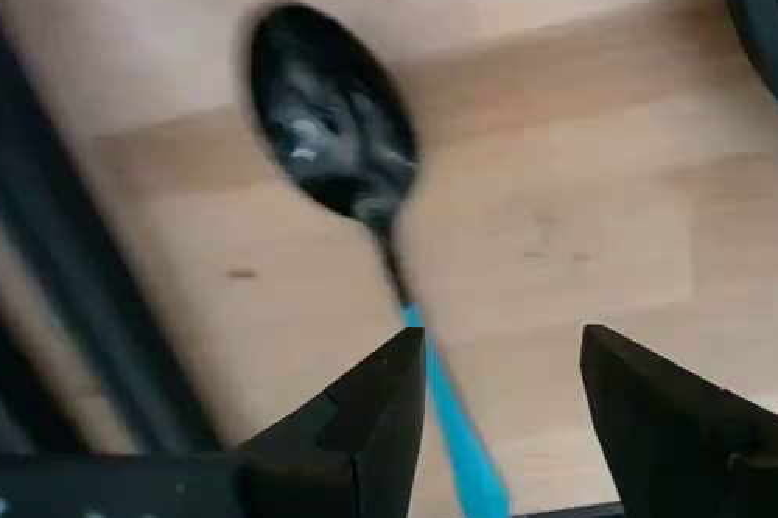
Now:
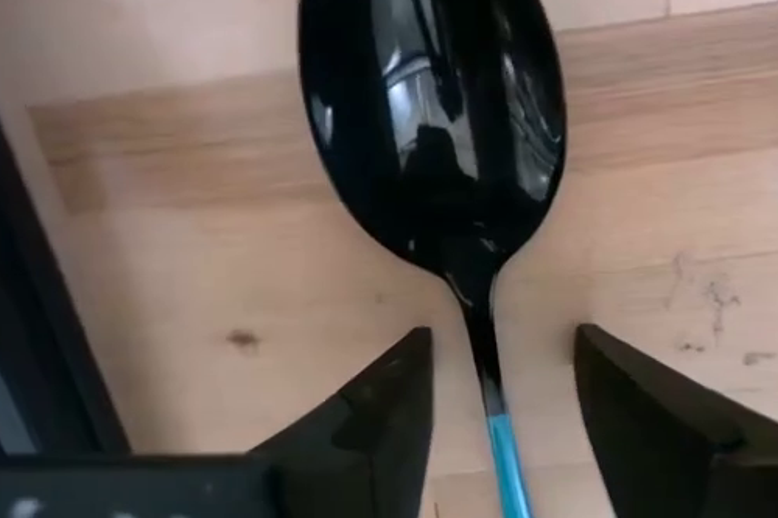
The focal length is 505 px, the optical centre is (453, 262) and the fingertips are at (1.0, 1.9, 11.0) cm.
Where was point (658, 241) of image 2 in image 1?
[500, 186]
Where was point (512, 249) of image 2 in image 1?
[400, 198]
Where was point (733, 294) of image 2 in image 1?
[555, 217]
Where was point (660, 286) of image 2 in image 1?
[506, 215]
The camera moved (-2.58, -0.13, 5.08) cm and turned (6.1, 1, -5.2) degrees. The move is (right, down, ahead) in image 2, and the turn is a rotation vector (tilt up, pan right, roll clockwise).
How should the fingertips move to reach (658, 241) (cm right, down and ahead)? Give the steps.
Match in image 1: (500, 186)
Lens distortion: small
Corrected for the turn = (500, 186) rotated by (-6.1, -1, 5.2) degrees = (495, 244)
Disparity in x = 495 - 658 = -163 px
Pixels from centre = 495 - 453 = 42 px
Depth = (focal length * move right - pixels from centre * move ahead) / disparity = (505 * (-2.58) - 42 * 5.08) / (-163) = (-1302.9 - 213.36) / (-163) = -1516.26 / (-163) = 9.3 cm
Right of the camera = (x - centre x) * depth / focal length = (658 - 453) * 9.3 / 505 = 3.8 cm
Down from the camera = (y - centre y) * depth / focal length = (241 - 262) * 9.3 / 505 = -0.4 cm
From the fingertips = (right, down, depth) - fingertips = (3.8, -0.4, 9.3) - (1.0, 1.9, 11.0) = (2.8, -2.3, -1.7) cm
Would closing now pinch that exact spot? no
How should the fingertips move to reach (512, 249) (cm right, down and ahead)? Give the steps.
Match in image 1: (400, 198)
Lens distortion: small
Corrected for the turn = (400, 198) rotated by (-6.1, -1, 5.2) degrees = (395, 247)
Disparity in x = 395 - 512 = -117 px
Pixels from centre = 395 - 453 = -58 px
Depth = (focal length * move right - pixels from centre * move ahead) / disparity = (505 * (-2.58) - (-58) * 5.08) / (-117) = (-1302.9 - (-294.64)) / (-117) = -1008.26 / (-117) = 8.6 cm
Right of the camera = (x - centre x) * depth / focal length = (512 - 453) * 8.6 / 505 = 1.0 cm
Down from the camera = (y - centre y) * depth / focal length = (249 - 262) * 8.6 / 505 = -0.2 cm
From the fingertips = (right, down, depth) - fingertips = (1.0, -0.2, 8.6) - (1.0, 1.9, 11.0) = (0.0, -2.1, -2.4) cm
Would closing now pinch that exact spot? no
